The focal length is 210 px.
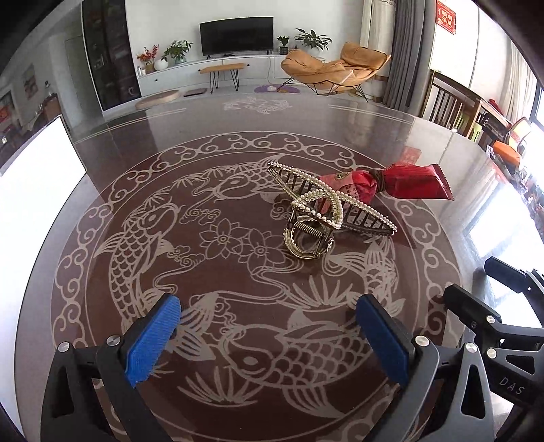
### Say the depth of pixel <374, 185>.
14.4cm

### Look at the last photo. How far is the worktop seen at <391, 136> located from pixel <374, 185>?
19.7cm

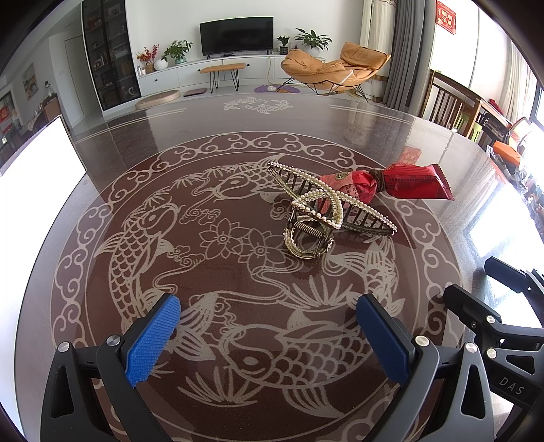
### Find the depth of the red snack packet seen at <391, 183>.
14.1cm

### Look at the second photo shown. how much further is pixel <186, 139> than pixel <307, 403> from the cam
15.4cm

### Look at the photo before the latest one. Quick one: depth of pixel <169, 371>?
9.1cm

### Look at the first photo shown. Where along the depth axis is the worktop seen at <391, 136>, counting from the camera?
25.8cm

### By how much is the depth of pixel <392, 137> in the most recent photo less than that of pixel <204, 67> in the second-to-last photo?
162.9cm

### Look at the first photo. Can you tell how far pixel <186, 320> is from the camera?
11.1cm

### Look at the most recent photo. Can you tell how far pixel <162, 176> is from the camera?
19.1cm

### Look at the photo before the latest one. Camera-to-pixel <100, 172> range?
21.0cm

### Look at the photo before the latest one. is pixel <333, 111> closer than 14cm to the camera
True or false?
false

